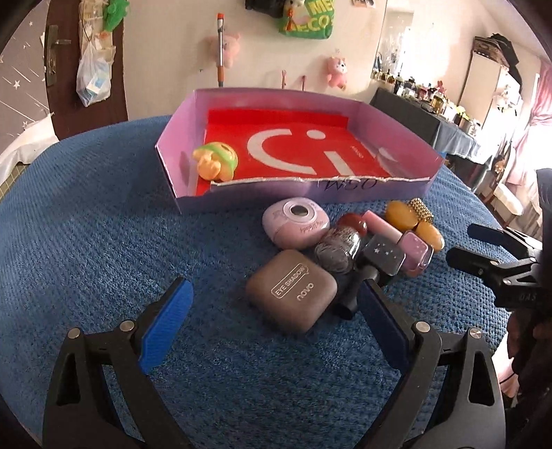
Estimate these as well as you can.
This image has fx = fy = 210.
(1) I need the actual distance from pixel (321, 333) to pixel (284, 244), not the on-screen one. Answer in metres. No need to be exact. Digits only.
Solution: 0.07
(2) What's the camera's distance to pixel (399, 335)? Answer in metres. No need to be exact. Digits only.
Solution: 0.06
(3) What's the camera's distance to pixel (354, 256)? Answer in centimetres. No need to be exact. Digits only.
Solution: 15
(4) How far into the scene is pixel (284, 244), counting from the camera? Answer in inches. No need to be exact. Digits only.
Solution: 6
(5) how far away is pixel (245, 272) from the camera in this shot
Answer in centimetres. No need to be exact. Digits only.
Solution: 15
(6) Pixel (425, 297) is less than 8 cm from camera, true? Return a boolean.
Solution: false
